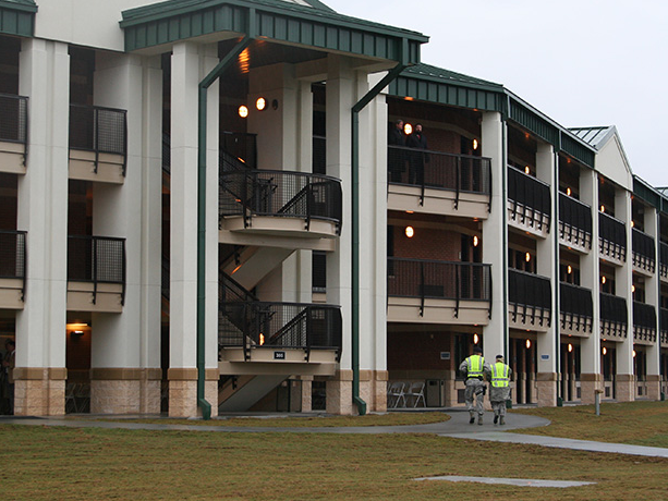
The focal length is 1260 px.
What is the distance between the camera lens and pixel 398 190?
35.7 meters

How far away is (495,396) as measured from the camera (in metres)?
28.5

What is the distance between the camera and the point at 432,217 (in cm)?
4032

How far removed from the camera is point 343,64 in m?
31.5

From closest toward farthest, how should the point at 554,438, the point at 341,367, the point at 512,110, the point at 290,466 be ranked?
the point at 290,466 → the point at 554,438 → the point at 341,367 → the point at 512,110

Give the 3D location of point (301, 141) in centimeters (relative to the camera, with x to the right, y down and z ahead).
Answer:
(-84, -283, 3251)

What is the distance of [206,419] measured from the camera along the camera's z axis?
2728cm

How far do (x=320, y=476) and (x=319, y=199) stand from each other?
564 inches

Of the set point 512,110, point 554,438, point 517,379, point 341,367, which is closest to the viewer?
point 554,438

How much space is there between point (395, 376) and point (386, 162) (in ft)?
33.5

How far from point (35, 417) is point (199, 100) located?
7890mm

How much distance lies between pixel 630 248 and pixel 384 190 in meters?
25.7

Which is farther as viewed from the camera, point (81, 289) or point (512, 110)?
point (512, 110)

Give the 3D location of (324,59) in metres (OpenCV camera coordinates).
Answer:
(-0.25, -4.81, 31.66)

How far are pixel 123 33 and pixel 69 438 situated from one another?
11857 millimetres

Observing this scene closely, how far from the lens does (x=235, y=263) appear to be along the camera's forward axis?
31.4 m

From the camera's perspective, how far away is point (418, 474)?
17.2m

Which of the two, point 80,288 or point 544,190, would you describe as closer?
point 80,288

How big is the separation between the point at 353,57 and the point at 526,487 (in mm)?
17705

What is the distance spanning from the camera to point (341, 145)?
103ft

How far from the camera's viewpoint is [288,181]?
100 ft

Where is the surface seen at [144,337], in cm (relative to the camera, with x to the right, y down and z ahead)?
(-450, 206, 2983)

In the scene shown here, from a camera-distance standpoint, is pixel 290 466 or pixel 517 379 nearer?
pixel 290 466
